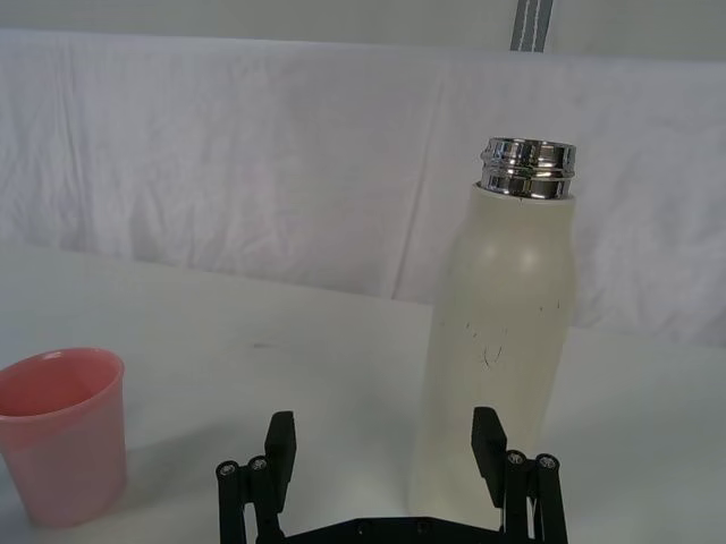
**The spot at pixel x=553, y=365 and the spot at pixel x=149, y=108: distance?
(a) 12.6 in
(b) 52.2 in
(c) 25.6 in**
c

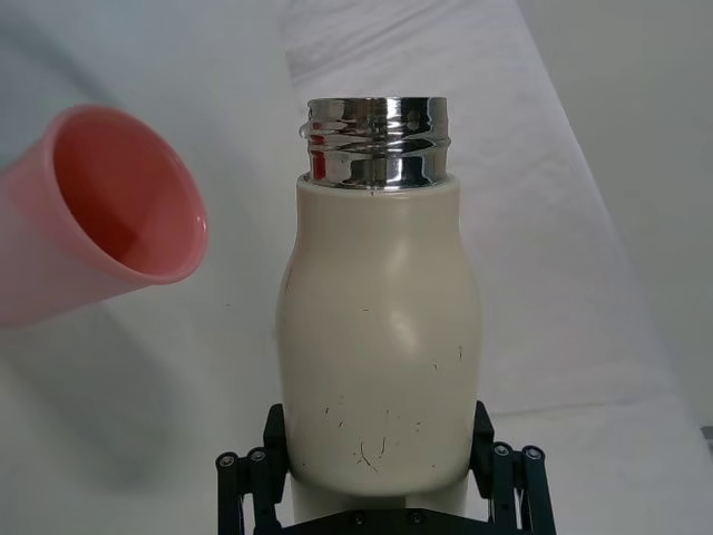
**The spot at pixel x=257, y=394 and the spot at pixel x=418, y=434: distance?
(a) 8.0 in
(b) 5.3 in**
a

